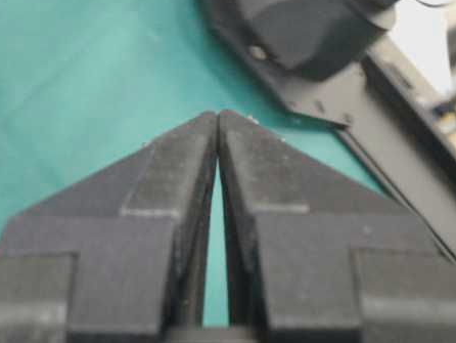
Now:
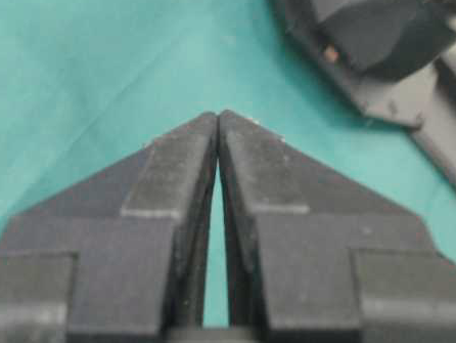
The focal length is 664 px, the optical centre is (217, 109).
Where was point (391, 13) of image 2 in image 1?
[315, 11]
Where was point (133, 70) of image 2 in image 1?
[51, 64]
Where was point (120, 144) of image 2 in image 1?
[36, 139]
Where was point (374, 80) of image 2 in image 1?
[301, 79]
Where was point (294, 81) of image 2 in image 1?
[221, 79]
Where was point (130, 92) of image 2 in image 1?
[47, 86]
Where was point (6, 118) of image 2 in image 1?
out of view
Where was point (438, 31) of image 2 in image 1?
[362, 29]
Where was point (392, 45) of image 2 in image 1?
[317, 43]
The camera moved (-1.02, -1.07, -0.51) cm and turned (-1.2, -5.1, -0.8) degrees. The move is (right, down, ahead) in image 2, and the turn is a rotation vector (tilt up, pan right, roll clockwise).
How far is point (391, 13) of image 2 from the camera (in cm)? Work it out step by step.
Match in image 1: (315, 11)
Lens distortion: small
With the camera's turn undone = (315, 11) rotated by (1.2, 5.1, 0.8) degrees = (378, -3)
Shift in y = -3 - 13 = -16 px
Pixels from centre = -3 - 109 = -112 px
Depth = (focal length · move down - pixels from centre · move ahead) / shift = (664 · (-1.07) - (-112) · (-0.51)) / (-16) = (-710.48 - 57.12) / (-16) = -767.6 / (-16) = 48.0 cm
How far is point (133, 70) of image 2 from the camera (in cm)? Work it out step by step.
Match in image 1: (51, 64)
Lens distortion: small
With the camera's turn undone = (51, 64) rotated by (1.2, 5.1, 0.8) degrees = (113, 49)
Shift in y = 49 - 70 = -21 px
Pixels from centre = 49 - 109 = -60 px
Depth = (focal length · move down - pixels from centre · move ahead) / shift = (664 · (-1.07) - (-60) · (-0.51)) / (-21) = (-710.48 - 30.6) / (-21) = -741.08 / (-21) = 35.3 cm
